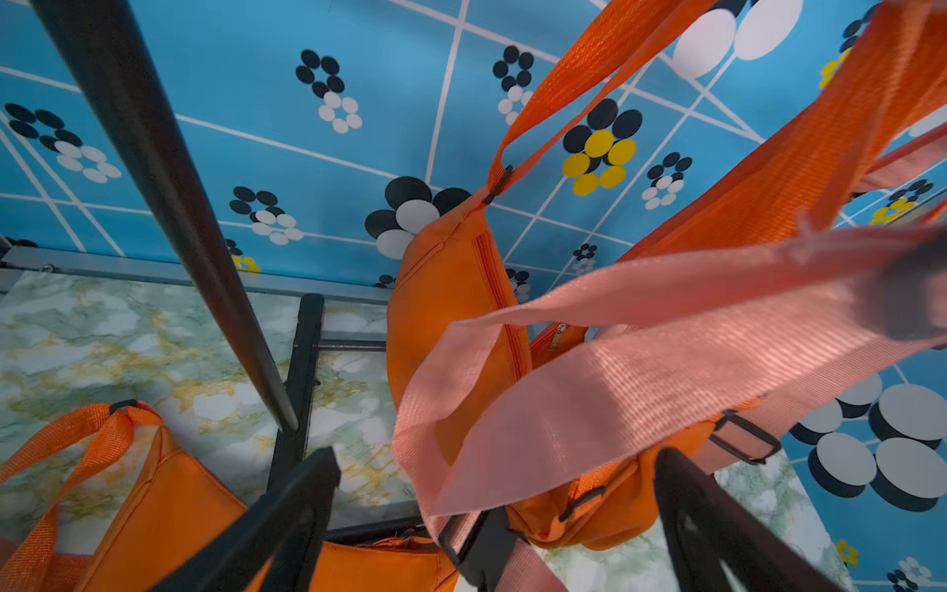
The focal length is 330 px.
What's the sideways correction so the jaws line up with the bag at pixel (x=179, y=508)? -> left: 26.5 cm
In the direction the fingers point, how far is the orange webbing strap at pixel (x=93, y=463) ahead of the jaws? -> approximately 12.8 cm
In the end effector frame, what up/down move lines me up with the bag at pixel (x=179, y=508)? -> down: 20.4 cm
Which side of the fingers is the orange webbing strap at pixel (x=93, y=463) on, and how far over? -> left: 34.5 cm
Measured only along the gripper's pointing direction, how far away from the fingertips is the bag at pixel (x=179, y=508)? -> approximately 10.7 cm
